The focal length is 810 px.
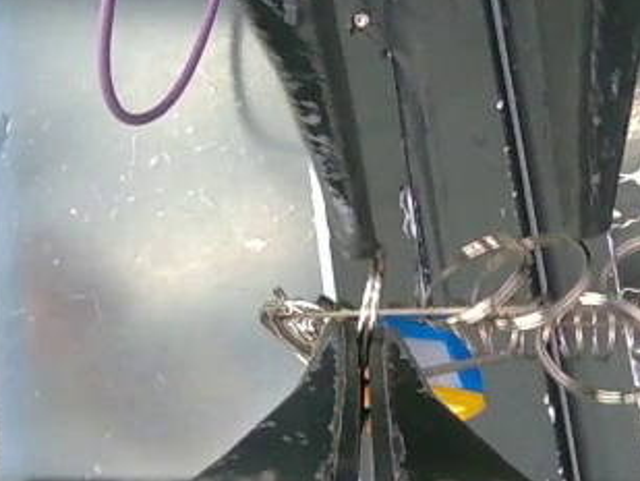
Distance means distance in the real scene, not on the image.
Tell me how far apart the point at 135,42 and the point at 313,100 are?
1.713ft

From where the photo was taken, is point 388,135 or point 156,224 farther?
point 156,224

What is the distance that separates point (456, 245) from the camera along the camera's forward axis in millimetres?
437

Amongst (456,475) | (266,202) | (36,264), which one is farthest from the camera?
(36,264)

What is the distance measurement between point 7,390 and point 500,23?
0.476m

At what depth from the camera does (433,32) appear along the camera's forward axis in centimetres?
45.8

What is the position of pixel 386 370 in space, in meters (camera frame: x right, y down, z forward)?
(0.009, 0.018, 0.113)

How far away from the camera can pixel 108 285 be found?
60.1 centimetres

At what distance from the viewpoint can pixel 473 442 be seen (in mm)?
88

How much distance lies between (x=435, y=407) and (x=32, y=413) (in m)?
0.601

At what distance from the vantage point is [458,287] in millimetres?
434

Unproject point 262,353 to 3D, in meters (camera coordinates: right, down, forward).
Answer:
(-0.036, 0.071, 0.513)

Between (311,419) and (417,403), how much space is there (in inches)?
0.54

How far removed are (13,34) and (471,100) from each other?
1.453ft

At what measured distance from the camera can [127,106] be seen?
23.95 inches

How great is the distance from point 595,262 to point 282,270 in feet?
0.641

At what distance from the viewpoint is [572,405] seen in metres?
0.400

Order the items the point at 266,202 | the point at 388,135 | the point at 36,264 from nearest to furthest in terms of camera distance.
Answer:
the point at 388,135
the point at 266,202
the point at 36,264

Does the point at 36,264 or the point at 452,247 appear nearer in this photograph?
the point at 452,247

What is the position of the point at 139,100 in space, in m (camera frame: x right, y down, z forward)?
(-0.131, -0.102, 0.601)

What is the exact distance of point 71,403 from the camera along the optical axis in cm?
61.4

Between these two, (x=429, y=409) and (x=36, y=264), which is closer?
(x=429, y=409)

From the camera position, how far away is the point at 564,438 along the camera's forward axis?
15.70 inches
